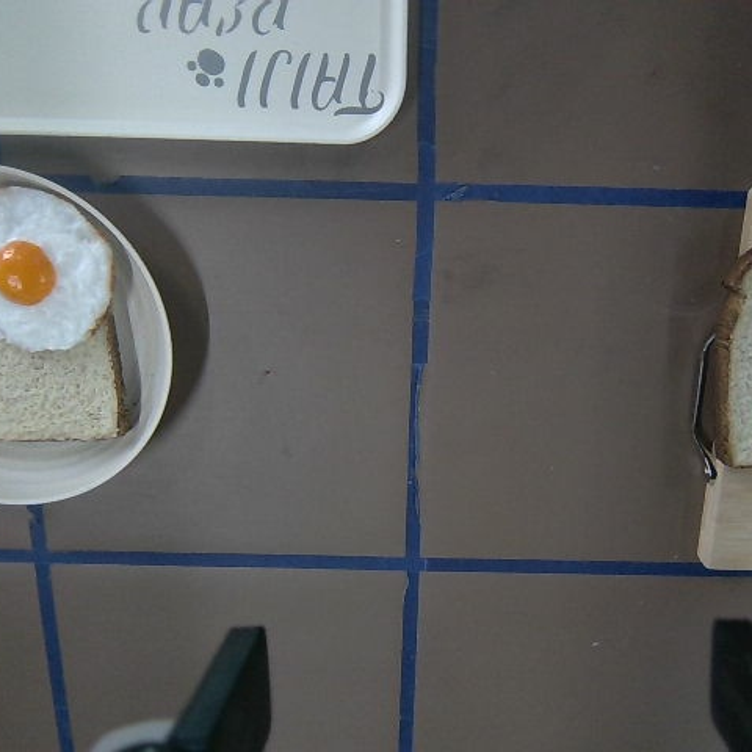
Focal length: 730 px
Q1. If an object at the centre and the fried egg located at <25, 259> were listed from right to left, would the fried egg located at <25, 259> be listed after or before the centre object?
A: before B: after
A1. B

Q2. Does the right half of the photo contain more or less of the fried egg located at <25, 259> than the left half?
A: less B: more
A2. A

